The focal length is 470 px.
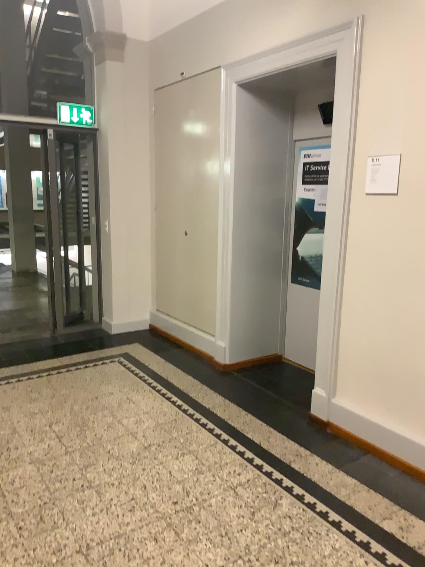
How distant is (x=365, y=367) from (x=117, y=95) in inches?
138

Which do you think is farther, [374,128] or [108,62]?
[108,62]

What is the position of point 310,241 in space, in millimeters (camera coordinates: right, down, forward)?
(837, -305, 4004)

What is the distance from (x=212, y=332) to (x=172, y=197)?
56.7 inches

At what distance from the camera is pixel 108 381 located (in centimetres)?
378

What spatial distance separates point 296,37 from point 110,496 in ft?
9.75

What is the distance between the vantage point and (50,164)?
4.73 metres

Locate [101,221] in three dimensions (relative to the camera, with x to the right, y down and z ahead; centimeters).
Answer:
(-113, -58, 485)

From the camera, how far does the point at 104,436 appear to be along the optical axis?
2922 millimetres

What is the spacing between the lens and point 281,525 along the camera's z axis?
7.19 ft

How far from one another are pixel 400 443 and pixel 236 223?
2026 mm

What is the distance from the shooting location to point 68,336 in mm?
4781

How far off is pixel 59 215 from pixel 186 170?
1453 mm

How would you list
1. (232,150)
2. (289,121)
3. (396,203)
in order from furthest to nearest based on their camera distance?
(289,121) → (232,150) → (396,203)

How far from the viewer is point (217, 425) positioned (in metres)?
3.10

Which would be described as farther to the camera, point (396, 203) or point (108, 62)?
point (108, 62)

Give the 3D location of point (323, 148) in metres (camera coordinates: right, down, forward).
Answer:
(0.90, -1.04, 3.79)

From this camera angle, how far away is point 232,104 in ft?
12.2

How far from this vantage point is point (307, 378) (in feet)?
12.8

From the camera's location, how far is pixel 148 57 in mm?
4820

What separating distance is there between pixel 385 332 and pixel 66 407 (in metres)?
2.18

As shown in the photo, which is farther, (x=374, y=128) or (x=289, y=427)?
(x=289, y=427)

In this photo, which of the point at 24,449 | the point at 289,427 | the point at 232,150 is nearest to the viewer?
the point at 24,449
